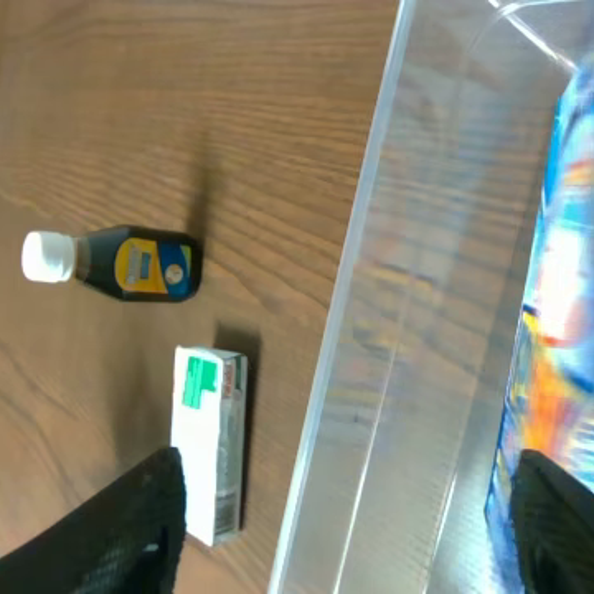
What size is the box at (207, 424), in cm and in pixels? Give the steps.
Actual span ~ 12.1 cm
Edge pixels: (203, 541), (211, 348)
Span in the image = sqrt((211 - 203)**2 + (541 - 348)**2) = 193 px
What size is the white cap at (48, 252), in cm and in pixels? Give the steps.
Actual span ~ 3.0 cm
Edge pixels: (48, 231), (48, 281)
Span in the image = 281 - 231 = 50 px
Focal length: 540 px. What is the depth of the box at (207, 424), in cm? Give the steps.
Distance = focal length * actual span / span in the image = 540 * 12.1 / 193 = 33.9 cm
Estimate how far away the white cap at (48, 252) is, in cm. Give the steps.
Distance = focal length * actual span / span in the image = 540 * 3.0 / 50 = 32.4 cm
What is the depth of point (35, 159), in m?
0.640
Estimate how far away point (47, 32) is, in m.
0.631
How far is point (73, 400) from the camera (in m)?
0.538
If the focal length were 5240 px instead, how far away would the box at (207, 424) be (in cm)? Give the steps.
Distance = focal length * actual span / span in the image = 5240 * 12.1 / 193 = 328.5 cm
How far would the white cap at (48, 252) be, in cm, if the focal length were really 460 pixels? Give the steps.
Distance = focal length * actual span / span in the image = 460 * 3.0 / 50 = 27.6 cm
